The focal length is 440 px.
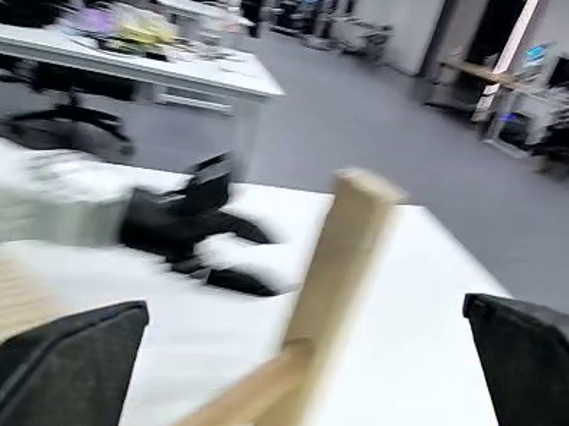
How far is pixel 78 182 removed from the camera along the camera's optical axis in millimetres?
334

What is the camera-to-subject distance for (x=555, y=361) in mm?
62

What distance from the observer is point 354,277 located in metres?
0.222

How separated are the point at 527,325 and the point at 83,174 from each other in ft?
1.105

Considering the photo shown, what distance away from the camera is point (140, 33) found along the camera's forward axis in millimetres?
1396

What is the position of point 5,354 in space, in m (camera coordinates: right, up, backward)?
(-0.041, -0.021, -0.067)

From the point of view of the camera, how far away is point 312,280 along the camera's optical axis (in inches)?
9.33

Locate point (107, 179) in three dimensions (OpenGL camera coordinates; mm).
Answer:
(-134, 24, -353)

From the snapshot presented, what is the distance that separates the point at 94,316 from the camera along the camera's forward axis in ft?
0.270

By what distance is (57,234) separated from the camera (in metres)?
0.325

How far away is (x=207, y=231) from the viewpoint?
369mm

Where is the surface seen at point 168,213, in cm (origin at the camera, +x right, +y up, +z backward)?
(-9.2, -0.1, -36.0)

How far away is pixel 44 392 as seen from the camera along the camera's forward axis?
6.5 cm
